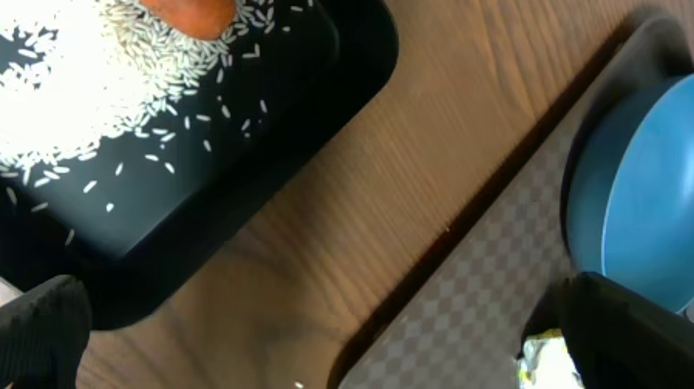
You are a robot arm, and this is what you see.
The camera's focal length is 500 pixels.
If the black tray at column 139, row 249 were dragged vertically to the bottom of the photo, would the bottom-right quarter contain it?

no

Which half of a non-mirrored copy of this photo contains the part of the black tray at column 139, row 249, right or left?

left

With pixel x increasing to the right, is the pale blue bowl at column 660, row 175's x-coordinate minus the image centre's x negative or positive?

positive

